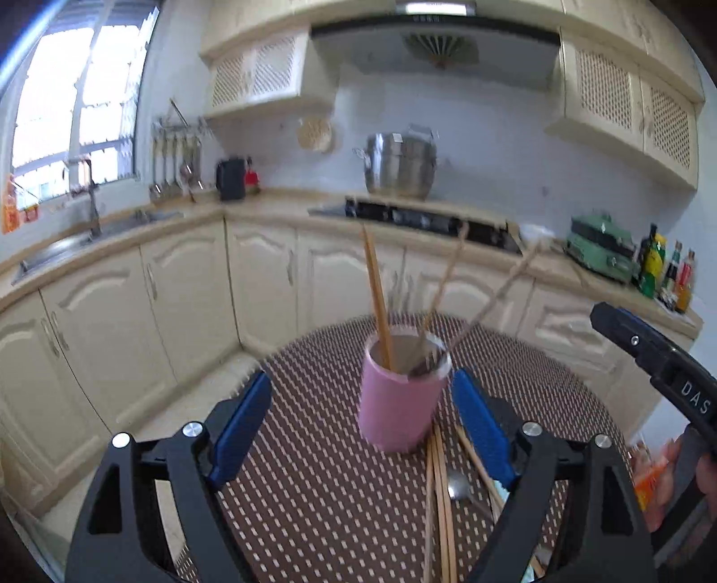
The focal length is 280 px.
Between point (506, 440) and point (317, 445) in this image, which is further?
point (317, 445)

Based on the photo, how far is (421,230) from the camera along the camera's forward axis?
86.5 centimetres

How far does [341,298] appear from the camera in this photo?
991mm

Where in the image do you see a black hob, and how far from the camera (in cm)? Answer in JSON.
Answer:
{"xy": [430, 220], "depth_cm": 87.8}

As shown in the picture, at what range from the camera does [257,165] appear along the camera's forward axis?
5.166 feet

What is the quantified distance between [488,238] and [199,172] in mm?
1640

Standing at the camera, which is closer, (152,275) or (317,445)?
(317,445)

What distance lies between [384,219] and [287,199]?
0.634 metres

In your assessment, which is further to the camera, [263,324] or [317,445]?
[263,324]

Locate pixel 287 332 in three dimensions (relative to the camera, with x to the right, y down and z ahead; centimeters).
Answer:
(-32.9, 14.2, 119.2)

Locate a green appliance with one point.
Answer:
(601,247)

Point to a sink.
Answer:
[67,242]

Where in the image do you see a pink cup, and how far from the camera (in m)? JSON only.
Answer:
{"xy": [400, 397], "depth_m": 0.227}

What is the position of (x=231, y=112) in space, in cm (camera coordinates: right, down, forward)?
(-76.2, -109.9, 121.2)

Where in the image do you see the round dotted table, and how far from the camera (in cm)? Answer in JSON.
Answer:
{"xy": [314, 493], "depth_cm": 21.0}

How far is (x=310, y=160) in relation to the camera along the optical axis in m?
1.426

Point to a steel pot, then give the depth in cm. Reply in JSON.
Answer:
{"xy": [400, 164], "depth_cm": 92.4}

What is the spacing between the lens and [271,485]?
0.691 feet

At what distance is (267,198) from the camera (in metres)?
1.339

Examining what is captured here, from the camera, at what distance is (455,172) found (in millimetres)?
1154

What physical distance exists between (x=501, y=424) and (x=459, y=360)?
1.180 ft

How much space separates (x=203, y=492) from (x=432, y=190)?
54.11 inches

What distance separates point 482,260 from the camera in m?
0.731
